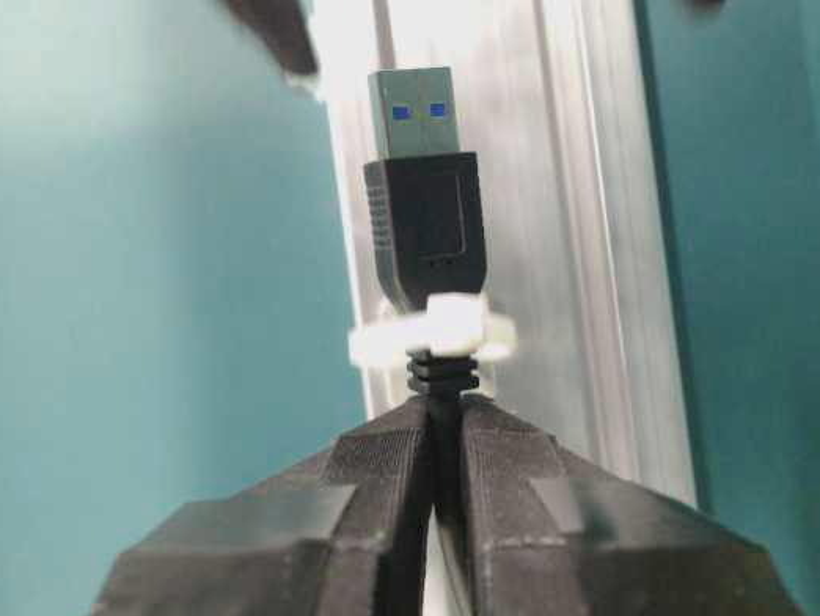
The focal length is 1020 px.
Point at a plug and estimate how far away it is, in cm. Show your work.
Location: (424, 197)
Endpoints: (411, 69), (433, 293)
Size in pixels = √((433 - 411)² + (293 - 69)²) = 225 px
Real size ≈ 3.4 cm
Distance from the camera = focal length · real size / size in pixels = 1020 · 3.4 / 225 = 15.4 cm
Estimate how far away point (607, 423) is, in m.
0.19
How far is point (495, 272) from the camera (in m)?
0.20
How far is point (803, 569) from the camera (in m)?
0.22
